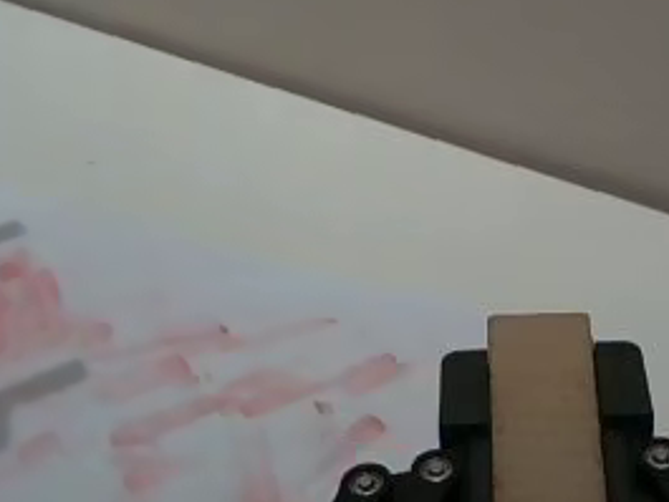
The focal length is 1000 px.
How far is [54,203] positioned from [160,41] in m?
0.16

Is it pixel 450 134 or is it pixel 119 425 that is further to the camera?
pixel 450 134

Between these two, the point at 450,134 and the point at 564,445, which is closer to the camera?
the point at 564,445

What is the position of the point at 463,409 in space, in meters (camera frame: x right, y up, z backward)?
(0.020, -0.024, -0.156)

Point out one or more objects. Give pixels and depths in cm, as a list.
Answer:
- stamp [549,445]: 15.0 cm

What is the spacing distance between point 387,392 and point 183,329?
0.261 ft

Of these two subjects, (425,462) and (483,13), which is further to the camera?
(483,13)

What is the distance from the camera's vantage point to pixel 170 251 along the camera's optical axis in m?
0.41

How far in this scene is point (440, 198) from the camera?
0.42m

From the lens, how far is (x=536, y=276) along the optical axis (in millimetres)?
386

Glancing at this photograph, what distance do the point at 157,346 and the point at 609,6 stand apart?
0.21 metres

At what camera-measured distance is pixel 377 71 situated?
0.48 metres

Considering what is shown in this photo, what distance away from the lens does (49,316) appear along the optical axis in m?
0.39

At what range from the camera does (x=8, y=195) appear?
0.44 m

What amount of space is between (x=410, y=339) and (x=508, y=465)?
8.58 inches

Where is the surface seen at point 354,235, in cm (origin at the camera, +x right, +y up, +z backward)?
(0.9, 0.7, -41.0)

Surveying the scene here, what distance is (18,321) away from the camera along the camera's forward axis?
38.7 centimetres

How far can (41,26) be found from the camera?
1.783 feet
